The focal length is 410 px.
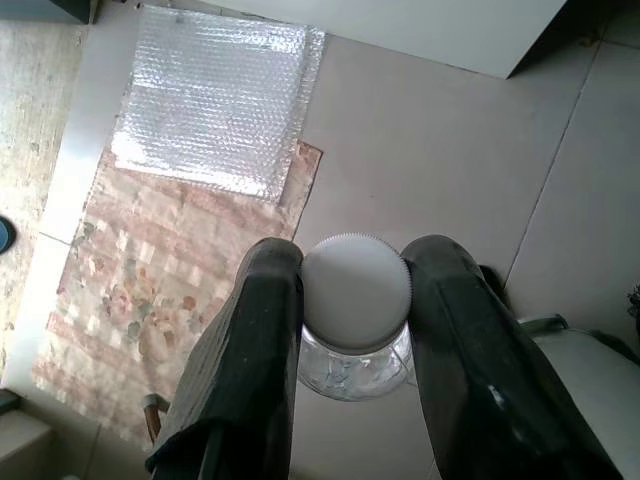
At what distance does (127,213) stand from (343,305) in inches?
29.51

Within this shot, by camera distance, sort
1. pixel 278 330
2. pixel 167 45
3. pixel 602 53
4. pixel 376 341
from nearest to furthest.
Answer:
1. pixel 278 330
2. pixel 376 341
3. pixel 602 53
4. pixel 167 45

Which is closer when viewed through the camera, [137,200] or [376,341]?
[376,341]

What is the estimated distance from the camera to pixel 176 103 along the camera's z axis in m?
0.69

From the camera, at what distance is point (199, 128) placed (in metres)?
0.69

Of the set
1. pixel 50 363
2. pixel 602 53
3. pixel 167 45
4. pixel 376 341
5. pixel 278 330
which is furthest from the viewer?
pixel 50 363

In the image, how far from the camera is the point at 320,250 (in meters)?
0.09

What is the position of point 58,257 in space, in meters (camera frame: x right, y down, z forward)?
(-0.513, 0.038, 0.774)

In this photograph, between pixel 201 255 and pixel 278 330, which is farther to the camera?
pixel 201 255

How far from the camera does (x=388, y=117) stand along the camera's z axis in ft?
2.10

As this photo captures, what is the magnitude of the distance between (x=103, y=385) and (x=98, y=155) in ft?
1.43

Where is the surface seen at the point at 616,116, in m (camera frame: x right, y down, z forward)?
(0.425, -0.177, 0.587)

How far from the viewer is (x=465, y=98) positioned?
620 millimetres

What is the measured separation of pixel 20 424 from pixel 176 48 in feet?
2.51

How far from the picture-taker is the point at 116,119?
0.72 metres

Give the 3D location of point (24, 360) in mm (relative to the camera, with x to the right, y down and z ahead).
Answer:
(-595, 243, 795)

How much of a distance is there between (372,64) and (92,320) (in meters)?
0.69

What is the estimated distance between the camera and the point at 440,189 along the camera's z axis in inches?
24.92

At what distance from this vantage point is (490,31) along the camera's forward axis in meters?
0.50

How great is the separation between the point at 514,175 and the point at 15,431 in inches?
39.11

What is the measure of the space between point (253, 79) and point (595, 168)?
546 millimetres

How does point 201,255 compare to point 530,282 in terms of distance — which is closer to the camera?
point 530,282

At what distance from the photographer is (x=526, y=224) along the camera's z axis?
0.61 metres
